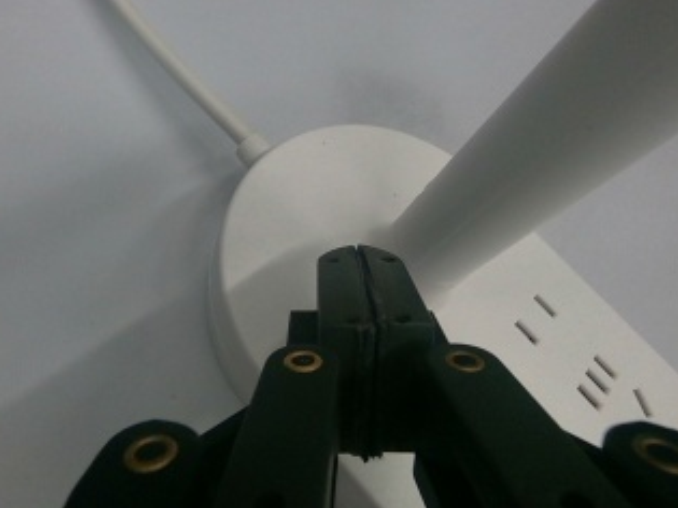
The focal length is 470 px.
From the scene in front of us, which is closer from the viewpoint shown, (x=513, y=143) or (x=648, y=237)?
(x=513, y=143)

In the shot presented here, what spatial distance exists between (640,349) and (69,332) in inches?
6.58

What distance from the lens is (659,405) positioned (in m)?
0.14

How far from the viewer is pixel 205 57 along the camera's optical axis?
179 millimetres

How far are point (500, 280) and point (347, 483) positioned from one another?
0.07 metres

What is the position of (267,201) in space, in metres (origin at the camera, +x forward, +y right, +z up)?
(0.123, -0.019, 0.014)

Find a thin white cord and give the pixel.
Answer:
(179, 72)

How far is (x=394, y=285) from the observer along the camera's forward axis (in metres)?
0.09

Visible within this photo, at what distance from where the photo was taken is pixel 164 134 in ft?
0.51

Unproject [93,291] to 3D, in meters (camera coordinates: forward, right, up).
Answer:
(0.125, -0.068, -0.010)

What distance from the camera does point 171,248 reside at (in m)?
0.14

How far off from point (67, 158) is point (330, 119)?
0.318 ft

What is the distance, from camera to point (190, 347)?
5.06 inches

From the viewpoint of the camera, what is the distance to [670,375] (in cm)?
14.9

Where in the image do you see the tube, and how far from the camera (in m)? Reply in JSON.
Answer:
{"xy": [567, 128], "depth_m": 0.071}

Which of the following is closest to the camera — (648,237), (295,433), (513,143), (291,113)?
(295,433)

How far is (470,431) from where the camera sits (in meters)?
0.06

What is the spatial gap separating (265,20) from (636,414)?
197 mm

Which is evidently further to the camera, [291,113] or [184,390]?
[291,113]
